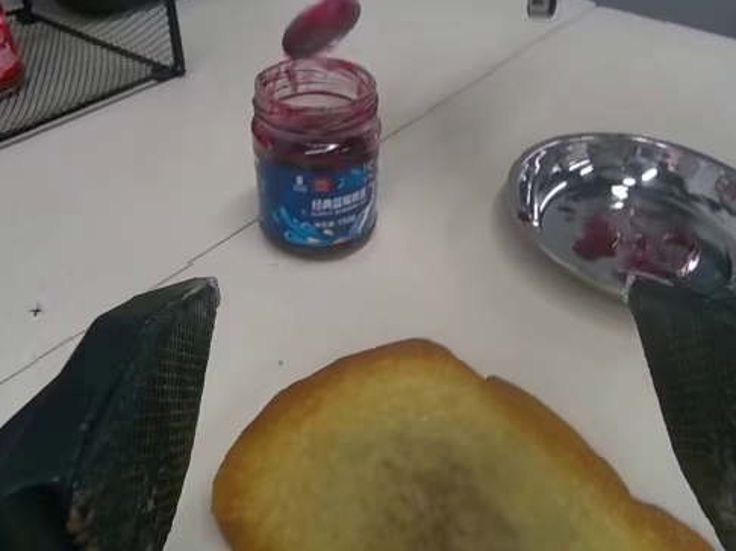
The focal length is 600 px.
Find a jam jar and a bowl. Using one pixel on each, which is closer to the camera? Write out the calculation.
Jam jar: pixel (317, 126), depth ~ 24.3 cm
Bowl: pixel (620, 208), depth ~ 31.9 cm
Depths: 24.3 < 31.9
Closer: jam jar
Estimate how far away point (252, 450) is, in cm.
18.8
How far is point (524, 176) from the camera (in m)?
0.31
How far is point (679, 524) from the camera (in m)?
0.17
